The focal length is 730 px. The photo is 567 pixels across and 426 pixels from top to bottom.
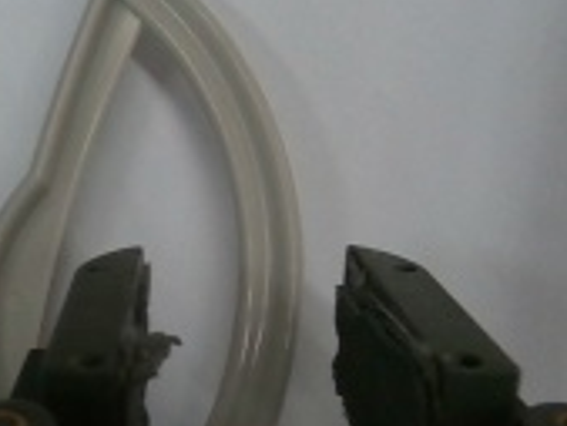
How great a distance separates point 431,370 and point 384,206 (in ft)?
0.189

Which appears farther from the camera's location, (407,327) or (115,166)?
(115,166)

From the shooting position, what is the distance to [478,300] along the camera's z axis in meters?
0.128

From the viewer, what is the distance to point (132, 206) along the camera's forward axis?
4.98 inches

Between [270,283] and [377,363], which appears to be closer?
[377,363]

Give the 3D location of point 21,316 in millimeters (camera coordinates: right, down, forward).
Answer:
(-40, 16, 107)

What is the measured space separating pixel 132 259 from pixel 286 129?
0.048 metres

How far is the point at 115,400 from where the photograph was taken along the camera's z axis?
0.070m

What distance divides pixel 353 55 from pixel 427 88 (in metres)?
0.014

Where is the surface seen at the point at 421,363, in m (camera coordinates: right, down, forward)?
(0.014, 0.016, 0.076)

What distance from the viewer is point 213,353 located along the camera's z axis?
122mm

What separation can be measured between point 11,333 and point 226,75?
0.058 m

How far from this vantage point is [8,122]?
0.421 feet

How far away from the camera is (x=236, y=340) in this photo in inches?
4.65

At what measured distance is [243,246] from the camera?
0.403ft

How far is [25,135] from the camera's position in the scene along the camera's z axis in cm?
12.8

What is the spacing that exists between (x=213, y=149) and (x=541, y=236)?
5.8cm

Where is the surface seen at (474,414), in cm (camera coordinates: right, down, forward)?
(1.9, 2.0, 7.4)

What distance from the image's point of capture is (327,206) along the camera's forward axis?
0.129m

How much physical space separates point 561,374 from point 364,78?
6.0 centimetres

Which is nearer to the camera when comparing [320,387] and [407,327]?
[407,327]
